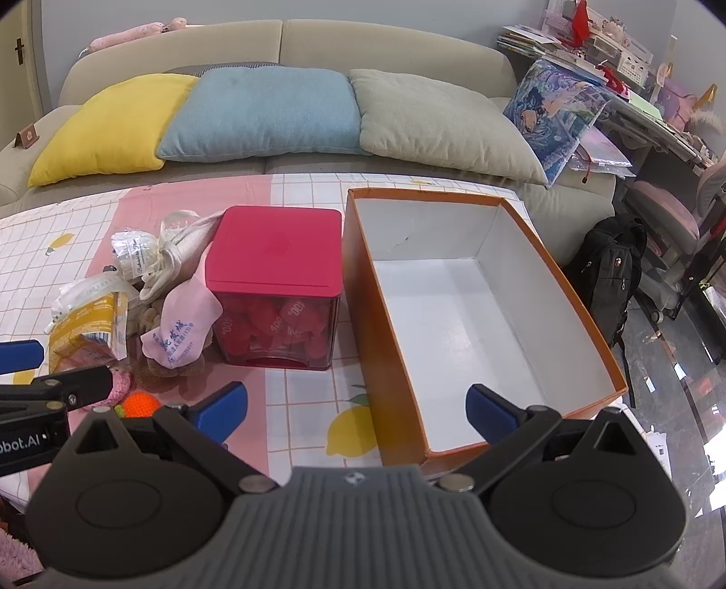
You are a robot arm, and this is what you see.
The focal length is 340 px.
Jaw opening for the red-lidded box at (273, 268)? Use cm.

11 cm

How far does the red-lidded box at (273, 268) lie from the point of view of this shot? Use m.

0.27 m

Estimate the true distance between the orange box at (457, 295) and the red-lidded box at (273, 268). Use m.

0.26 m

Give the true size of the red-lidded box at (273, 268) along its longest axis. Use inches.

6 in

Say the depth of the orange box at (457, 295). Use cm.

44 cm

